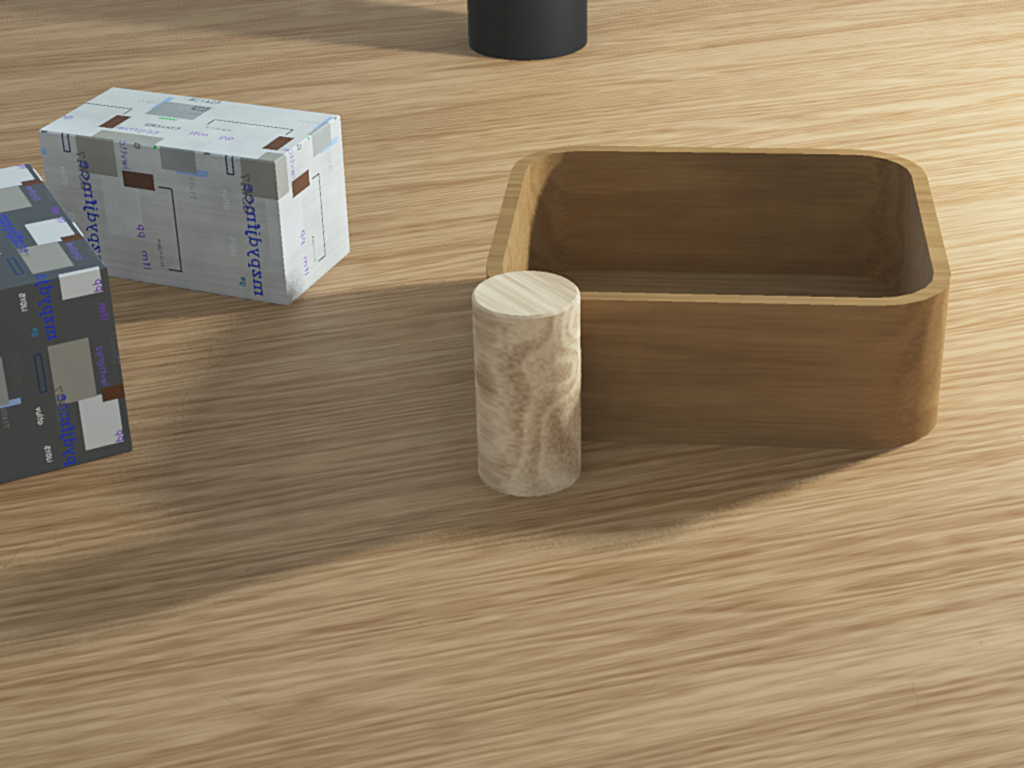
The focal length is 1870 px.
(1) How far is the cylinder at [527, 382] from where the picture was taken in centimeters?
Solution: 68.4 cm.
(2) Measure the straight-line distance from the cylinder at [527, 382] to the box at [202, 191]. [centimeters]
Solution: 23.6 cm.
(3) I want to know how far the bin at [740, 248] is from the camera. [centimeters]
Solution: 86.7 cm.
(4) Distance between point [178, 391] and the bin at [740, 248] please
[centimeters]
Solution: 26.7 cm.
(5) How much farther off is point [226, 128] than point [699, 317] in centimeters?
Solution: 15.1 cm.
